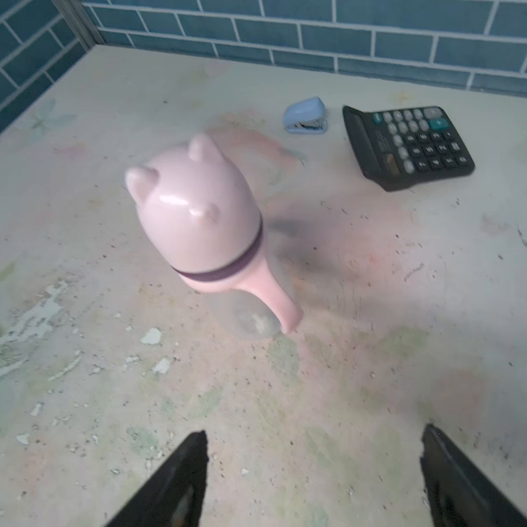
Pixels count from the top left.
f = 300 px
Of the small blue stapler at [305, 117] and the baby bottle at [201, 218], the camera is closer to the baby bottle.
In the real world, the longest dimension of the small blue stapler at [305, 117] is about 2.5 inches.
